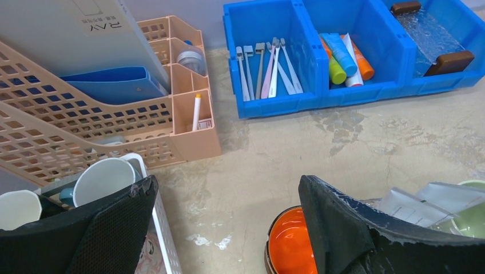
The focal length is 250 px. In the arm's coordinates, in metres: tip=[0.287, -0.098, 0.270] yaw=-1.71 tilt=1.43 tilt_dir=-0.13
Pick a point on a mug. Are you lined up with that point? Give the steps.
Mug: pixel (111, 173)
Going straight down, the gripper lands at: (251, 254)
Gap right in the picture ≈ -0.192 m
Gap up in the picture ≈ 0.090 m
Picture right, in the arm's axes = (cos(yaw), sin(yaw)) = (cos(-1.71), sin(-1.71)) = (-0.139, -0.990)
Picture up, in the arm's axes = (-sin(yaw), cos(yaw)) = (0.990, -0.139)
Move = gap right · picture right + gap up · picture up = -0.192 · (-0.139, -0.990) + 0.090 · (0.990, -0.139) = (0.116, 0.178) m
New position = tip + move = (0.287, -0.098) + (0.116, 0.178) = (0.403, 0.080) m
Length of the move = √(0.116² + 0.178²) = 0.212 m
Lined up (within 0.02 m)? 0.212 ≥ 0.02, so no
